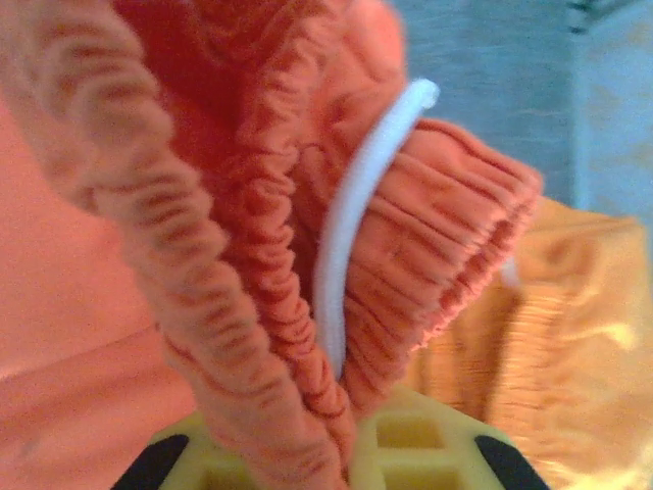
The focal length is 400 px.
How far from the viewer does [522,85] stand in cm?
40.6

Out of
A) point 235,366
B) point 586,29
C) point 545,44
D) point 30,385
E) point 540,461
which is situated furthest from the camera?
point 586,29

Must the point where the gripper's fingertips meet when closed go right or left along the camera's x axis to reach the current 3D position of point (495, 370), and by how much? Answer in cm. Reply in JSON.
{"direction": "right", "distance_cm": 11.0}

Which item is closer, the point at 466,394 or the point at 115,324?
the point at 115,324

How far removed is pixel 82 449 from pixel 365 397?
19.9cm

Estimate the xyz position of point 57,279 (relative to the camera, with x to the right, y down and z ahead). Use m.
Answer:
(-0.144, 0.020, 0.208)

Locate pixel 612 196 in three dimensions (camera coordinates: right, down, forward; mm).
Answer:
(342, -55, 479)

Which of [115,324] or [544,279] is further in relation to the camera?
[544,279]

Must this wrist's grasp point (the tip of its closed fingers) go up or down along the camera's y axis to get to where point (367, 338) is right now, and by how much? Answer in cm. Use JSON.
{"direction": "up", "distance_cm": 1.8}

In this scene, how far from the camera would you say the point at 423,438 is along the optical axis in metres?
0.070

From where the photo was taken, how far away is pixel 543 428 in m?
0.264

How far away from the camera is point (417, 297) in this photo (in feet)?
0.213

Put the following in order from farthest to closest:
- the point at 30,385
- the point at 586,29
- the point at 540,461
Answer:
the point at 586,29 → the point at 540,461 → the point at 30,385

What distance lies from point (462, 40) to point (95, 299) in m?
0.372

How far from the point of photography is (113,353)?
21.6 centimetres

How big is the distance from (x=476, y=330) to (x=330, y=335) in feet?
0.810

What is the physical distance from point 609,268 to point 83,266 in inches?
13.96

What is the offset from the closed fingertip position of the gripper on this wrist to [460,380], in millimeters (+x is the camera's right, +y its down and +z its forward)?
(95, 67, 199)

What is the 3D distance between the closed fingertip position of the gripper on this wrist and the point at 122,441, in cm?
17.0

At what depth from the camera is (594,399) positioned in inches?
11.36

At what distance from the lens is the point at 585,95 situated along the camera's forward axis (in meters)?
0.457

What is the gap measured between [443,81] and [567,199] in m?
0.195

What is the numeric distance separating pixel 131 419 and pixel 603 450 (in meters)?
0.313

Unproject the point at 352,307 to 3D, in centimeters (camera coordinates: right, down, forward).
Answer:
(0.4, 1.2, 7.0)

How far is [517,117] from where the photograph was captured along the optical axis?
1.314 feet

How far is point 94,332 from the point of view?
0.214 m

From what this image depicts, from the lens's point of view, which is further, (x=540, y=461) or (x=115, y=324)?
(x=540, y=461)
